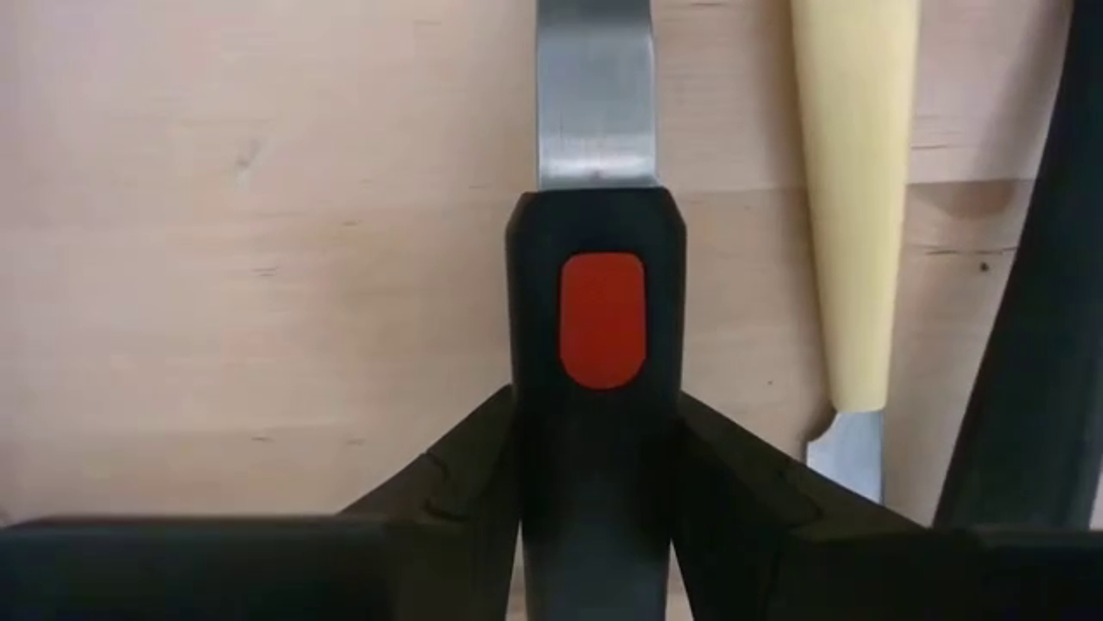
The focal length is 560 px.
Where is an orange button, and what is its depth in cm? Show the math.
Pixel: (604, 304)
Endpoints: (603, 254), (603, 388)
Size in the image = 388 - 254 = 134 px
Real size: about 2.0 cm
Distance = focal length * real size / size in the image = 560 * 2.0 / 134 = 8.4 cm
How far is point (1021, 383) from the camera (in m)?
0.10
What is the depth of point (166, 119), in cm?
10.7
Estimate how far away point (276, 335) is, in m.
0.12
